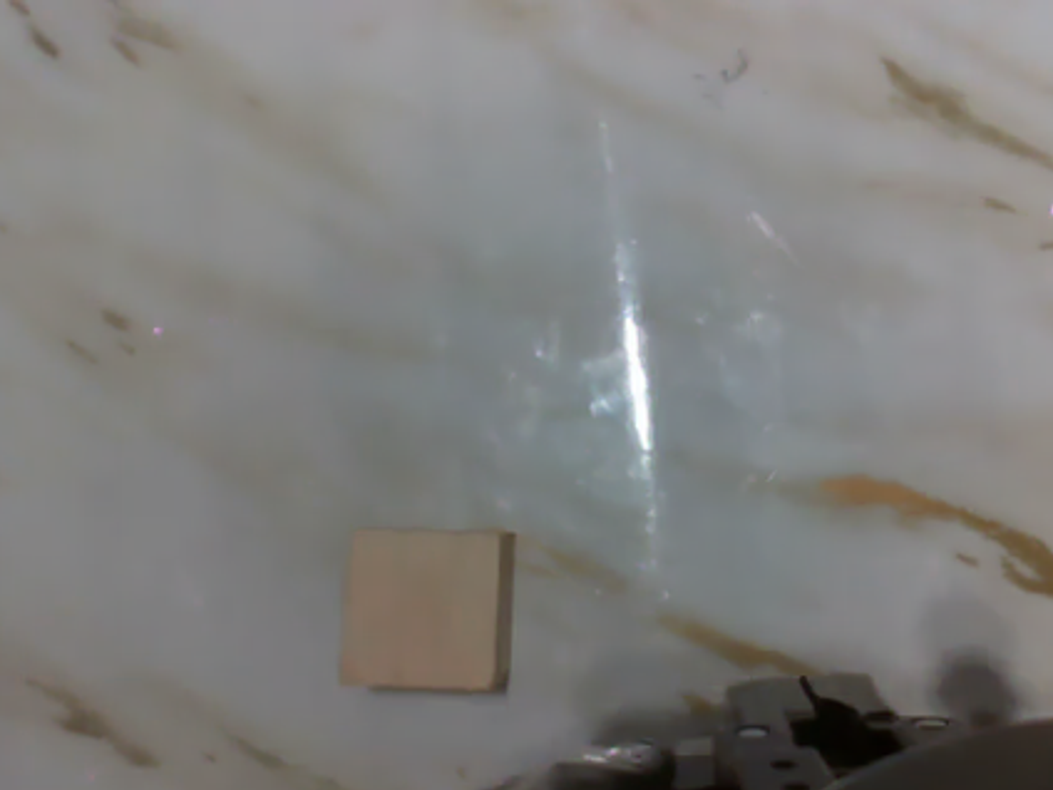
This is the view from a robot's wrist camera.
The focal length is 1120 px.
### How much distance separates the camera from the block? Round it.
About 39cm.

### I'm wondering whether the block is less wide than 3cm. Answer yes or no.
No.

